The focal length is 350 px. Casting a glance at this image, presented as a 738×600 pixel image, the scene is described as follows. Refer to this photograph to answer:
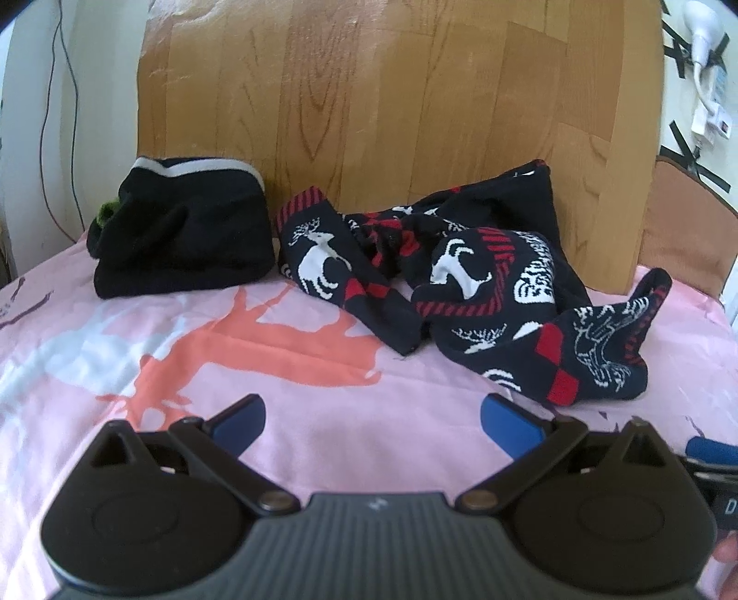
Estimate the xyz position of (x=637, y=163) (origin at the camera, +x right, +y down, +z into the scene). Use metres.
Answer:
(0.359, -0.213, 0.343)

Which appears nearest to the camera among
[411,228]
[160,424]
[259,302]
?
[160,424]

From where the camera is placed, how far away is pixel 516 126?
348mm

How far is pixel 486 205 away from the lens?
1.122ft

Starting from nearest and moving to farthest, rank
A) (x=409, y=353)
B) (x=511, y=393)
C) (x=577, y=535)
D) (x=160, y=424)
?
(x=577, y=535)
(x=160, y=424)
(x=511, y=393)
(x=409, y=353)

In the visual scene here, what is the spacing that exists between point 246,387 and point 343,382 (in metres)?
0.057

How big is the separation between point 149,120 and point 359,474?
49.9 centimetres

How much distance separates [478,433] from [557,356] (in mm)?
69

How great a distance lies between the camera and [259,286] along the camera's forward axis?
284 mm

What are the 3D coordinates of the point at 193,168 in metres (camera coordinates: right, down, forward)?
(-0.201, -0.160, 0.307)

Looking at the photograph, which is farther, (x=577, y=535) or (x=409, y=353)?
(x=409, y=353)

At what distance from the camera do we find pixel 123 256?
0.720 feet

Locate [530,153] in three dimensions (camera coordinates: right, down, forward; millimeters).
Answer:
(187, -203, 364)

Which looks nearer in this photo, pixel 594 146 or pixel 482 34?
pixel 482 34

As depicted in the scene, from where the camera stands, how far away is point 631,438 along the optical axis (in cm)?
7.2

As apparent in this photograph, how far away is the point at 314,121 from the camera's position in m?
0.358

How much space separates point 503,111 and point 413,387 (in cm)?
34.4

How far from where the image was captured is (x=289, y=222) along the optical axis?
301 millimetres

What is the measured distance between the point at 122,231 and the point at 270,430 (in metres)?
0.205

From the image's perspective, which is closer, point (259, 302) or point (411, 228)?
point (259, 302)

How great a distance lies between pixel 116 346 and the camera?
183 mm

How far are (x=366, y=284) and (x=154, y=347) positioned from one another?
0.174 metres

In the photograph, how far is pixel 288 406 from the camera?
177mm
